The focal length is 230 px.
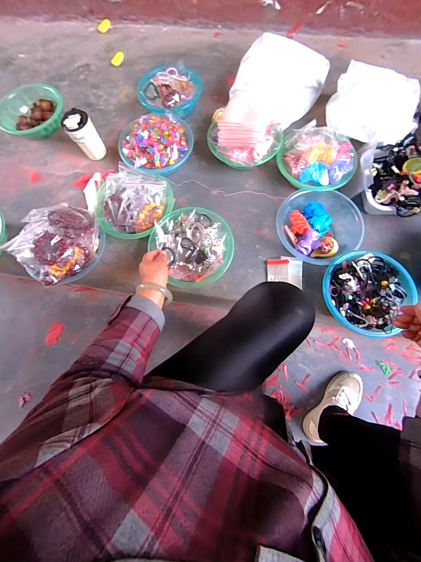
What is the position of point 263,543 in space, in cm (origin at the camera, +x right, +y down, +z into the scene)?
(3.7, 18.1, 16.0)

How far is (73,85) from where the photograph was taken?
3.215ft

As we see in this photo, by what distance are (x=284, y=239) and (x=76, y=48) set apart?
1376 mm

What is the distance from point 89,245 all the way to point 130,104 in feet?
2.097

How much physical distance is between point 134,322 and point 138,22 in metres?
1.385

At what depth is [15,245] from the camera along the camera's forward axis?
638mm

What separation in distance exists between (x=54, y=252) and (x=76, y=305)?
38.3cm

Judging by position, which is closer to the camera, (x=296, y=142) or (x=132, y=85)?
(x=296, y=142)

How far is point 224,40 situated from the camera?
3.330 ft

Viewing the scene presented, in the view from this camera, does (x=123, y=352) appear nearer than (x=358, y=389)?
Yes

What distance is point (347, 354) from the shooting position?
30.42 inches

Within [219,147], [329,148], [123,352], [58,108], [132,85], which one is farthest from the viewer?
[132,85]

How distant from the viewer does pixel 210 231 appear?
65.5cm

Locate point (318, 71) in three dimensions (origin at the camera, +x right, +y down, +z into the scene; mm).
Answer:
(411, -793, 837)

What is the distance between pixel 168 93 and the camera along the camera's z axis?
0.787 m

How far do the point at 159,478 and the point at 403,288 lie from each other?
0.687 metres

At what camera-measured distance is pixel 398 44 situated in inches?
37.11

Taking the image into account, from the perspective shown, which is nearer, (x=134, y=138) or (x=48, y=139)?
(x=134, y=138)

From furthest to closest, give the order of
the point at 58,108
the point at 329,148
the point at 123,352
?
the point at 58,108 > the point at 329,148 > the point at 123,352

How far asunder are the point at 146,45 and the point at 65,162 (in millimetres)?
672

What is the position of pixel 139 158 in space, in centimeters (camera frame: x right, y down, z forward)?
(-22.2, -38.8, 72.5)

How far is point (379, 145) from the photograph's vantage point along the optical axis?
68.9cm

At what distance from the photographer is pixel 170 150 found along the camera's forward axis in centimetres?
72.2
